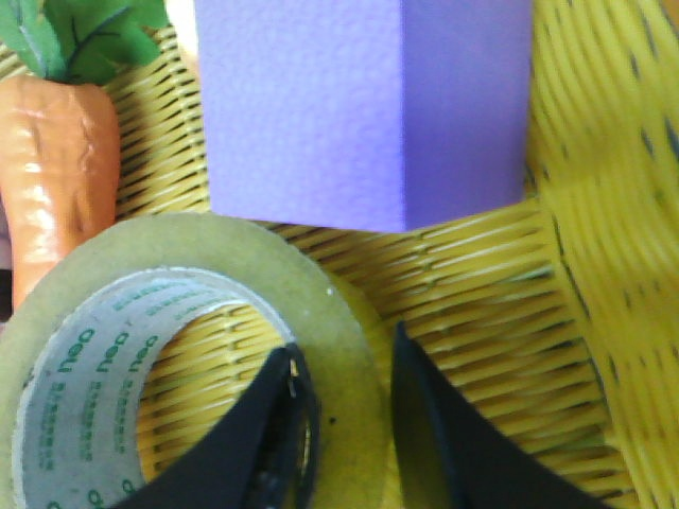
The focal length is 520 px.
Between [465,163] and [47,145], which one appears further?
[47,145]

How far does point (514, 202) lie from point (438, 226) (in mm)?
25

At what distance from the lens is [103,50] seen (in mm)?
199

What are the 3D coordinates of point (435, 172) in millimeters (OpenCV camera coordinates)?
(19, -13, 98)

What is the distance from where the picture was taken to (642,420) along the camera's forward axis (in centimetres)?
12.7

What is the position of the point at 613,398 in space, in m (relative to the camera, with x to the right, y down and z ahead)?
(0.071, 0.040, 0.136)

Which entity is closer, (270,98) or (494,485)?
(494,485)

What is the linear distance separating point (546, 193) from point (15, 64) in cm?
20.8

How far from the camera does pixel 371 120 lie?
0.090m

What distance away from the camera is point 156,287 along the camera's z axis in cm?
13.4

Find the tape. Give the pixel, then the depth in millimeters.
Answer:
(139, 351), 163 millimeters

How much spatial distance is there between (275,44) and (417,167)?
0.117ft

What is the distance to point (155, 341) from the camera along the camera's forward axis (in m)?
0.169

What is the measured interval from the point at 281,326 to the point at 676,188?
8.4 cm

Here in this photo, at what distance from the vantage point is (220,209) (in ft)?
0.375

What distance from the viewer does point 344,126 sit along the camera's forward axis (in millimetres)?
93

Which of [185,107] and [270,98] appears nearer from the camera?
[270,98]

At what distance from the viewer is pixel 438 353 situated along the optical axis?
15.6cm
